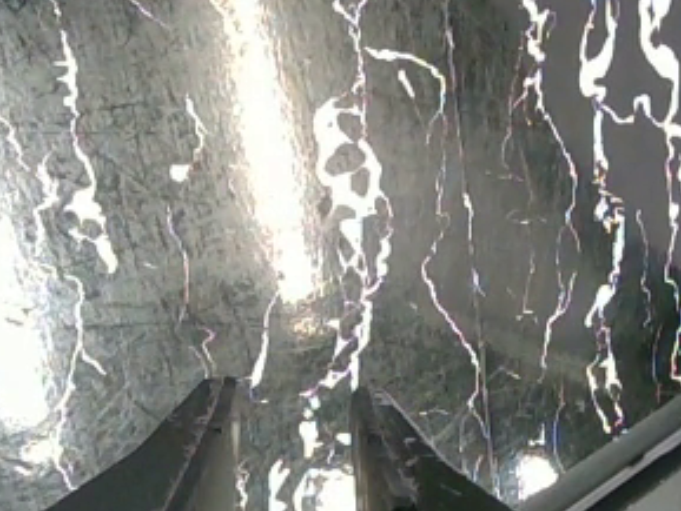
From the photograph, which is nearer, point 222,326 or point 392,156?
point 222,326

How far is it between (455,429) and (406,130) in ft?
0.422

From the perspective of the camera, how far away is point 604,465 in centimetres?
45.4

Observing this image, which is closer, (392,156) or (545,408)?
(392,156)

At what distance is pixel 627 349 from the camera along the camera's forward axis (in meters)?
0.437

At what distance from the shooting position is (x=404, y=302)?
344mm

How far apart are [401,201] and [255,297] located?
67 millimetres

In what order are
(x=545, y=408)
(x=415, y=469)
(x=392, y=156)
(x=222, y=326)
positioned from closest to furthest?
(x=415, y=469) → (x=222, y=326) → (x=392, y=156) → (x=545, y=408)

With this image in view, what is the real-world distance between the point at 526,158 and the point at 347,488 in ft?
0.480

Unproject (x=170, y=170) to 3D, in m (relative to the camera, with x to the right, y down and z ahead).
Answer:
(-0.051, -0.025, 0.275)

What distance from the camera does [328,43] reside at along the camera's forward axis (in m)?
0.299

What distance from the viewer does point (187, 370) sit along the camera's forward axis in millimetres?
293

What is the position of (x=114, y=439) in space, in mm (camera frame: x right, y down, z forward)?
(-71, 58, 283)

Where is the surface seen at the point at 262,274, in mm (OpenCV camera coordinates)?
(-26, 6, 303)

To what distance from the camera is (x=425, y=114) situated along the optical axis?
1.083 feet

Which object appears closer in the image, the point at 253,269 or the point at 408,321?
the point at 253,269

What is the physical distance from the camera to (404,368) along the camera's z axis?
0.352 meters

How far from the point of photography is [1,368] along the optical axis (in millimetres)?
256

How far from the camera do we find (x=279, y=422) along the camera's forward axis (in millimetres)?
321

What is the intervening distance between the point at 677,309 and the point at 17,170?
33.0 cm

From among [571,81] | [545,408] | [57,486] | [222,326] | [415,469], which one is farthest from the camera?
[545,408]

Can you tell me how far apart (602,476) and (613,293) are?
99 millimetres

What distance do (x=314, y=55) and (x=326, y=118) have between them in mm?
21
